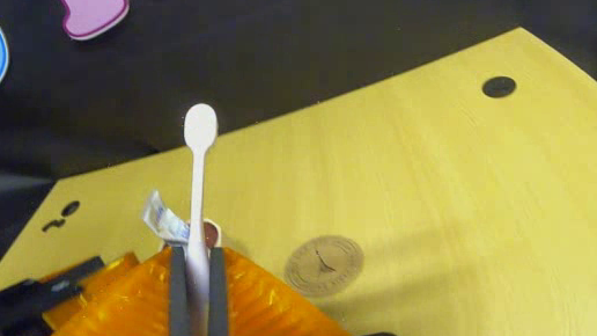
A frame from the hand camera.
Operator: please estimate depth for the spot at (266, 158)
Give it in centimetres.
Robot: Around 61 centimeters.
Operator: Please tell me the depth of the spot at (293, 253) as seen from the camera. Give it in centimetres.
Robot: The depth is 45 centimeters.
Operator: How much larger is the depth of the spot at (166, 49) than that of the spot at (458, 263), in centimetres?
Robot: That's about 16 centimeters.
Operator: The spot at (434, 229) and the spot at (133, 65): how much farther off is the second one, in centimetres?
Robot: Around 13 centimeters, I think.
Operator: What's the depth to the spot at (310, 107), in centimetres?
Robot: That's 66 centimeters.
